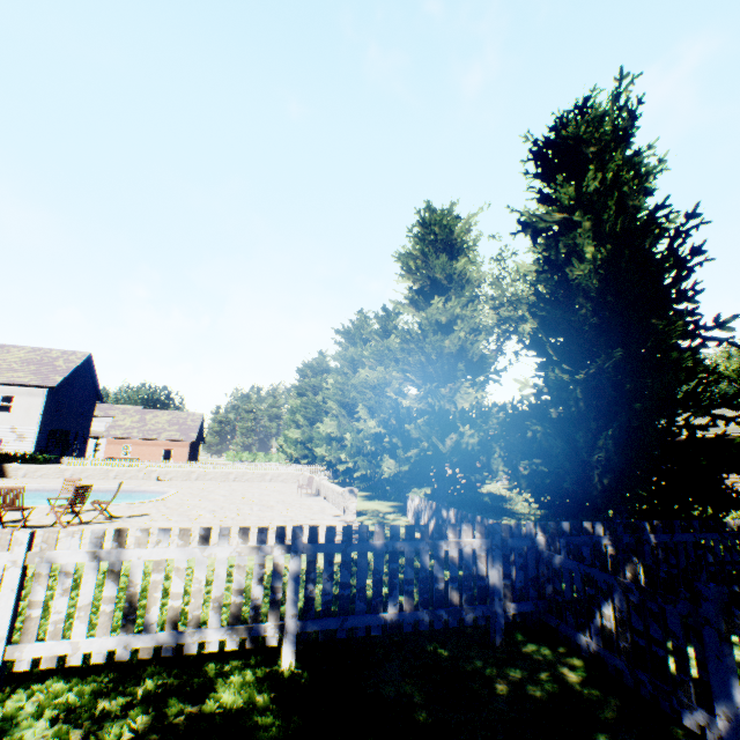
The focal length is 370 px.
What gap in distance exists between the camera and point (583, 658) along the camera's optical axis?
4.49 metres

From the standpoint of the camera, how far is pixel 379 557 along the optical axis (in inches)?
181

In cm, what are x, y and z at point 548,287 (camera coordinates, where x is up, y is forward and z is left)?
(207, 925, -447)

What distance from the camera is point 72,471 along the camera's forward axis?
947 inches

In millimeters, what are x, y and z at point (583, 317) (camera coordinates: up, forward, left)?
(1189, 8359, -4820)

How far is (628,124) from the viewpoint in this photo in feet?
31.3

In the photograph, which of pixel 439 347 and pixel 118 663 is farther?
pixel 439 347

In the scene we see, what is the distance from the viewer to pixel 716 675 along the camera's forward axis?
2.94 meters

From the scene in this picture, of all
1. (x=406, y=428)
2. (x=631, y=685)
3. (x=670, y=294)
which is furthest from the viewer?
(x=406, y=428)

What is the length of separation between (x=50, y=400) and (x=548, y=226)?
40035 millimetres

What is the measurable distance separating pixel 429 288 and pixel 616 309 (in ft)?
27.5

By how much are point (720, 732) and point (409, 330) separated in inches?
518

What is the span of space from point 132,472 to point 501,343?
3260 centimetres

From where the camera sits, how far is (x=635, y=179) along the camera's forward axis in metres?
9.16

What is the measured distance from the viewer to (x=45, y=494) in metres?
19.5

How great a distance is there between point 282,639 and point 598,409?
778 centimetres

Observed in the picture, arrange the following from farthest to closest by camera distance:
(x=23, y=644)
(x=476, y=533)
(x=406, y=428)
(x=406, y=428) → (x=476, y=533) → (x=23, y=644)

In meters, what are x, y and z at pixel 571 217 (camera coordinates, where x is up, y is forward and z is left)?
(3.78, 9.20, -5.02)

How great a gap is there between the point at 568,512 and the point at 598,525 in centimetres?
259

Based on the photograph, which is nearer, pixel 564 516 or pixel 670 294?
pixel 564 516

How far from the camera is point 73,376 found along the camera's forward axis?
35688 mm

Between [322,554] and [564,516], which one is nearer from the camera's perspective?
[564,516]

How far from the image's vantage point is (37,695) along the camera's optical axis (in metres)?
3.44
